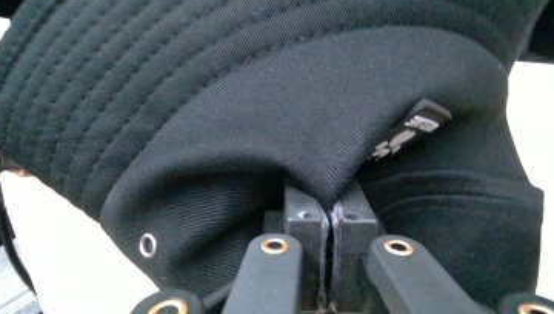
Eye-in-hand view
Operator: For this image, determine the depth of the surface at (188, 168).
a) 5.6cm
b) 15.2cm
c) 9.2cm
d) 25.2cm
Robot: c)
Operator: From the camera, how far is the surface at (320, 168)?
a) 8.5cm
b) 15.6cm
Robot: a)
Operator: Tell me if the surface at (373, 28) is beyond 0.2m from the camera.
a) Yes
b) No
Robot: b)
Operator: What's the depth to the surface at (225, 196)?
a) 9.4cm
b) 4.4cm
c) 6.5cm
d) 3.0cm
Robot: a)
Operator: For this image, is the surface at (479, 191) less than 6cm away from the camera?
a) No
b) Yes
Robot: a)
